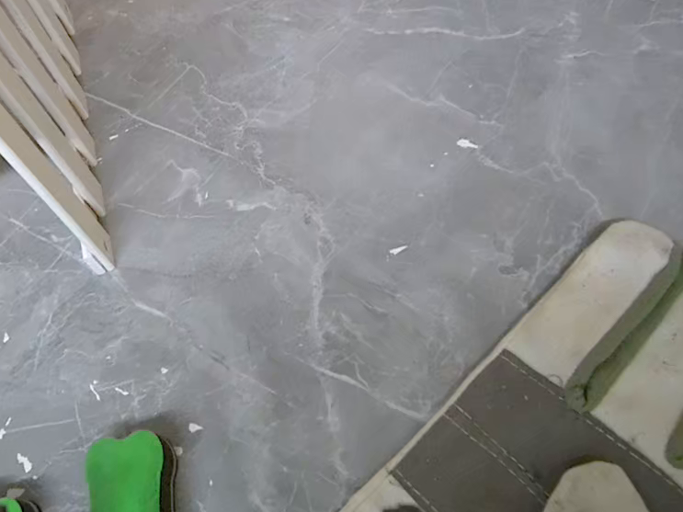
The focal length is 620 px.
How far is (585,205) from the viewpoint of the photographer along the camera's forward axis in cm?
33.9

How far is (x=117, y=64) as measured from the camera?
1.291 feet

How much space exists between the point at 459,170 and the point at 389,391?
0.115 meters

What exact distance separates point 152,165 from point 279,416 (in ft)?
0.516

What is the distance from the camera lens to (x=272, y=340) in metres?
0.317

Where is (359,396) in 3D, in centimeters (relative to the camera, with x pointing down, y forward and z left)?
(5.9, 30.6, -0.5)

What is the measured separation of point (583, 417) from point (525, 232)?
0.083 m

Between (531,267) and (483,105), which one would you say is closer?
(531,267)

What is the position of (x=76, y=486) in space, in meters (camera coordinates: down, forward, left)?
(0.105, 0.291, 0.129)

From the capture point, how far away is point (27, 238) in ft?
1.128

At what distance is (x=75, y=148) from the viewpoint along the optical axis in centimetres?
34.0

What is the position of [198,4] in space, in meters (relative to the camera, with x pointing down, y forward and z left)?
(-0.165, 0.411, 0.099)

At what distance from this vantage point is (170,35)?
40.1 cm

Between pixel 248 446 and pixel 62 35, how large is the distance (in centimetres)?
27.2

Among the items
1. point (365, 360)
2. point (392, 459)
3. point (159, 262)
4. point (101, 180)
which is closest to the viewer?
point (392, 459)

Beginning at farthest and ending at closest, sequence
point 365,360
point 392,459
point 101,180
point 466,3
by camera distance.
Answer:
point 466,3
point 101,180
point 365,360
point 392,459

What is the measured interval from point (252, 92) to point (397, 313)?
0.153 metres

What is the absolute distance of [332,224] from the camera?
1.116ft

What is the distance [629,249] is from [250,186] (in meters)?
0.179

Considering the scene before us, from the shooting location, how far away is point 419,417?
30.2 centimetres

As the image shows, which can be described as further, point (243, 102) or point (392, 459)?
point (243, 102)

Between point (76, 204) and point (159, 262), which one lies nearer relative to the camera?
point (76, 204)

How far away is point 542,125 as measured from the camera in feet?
1.173
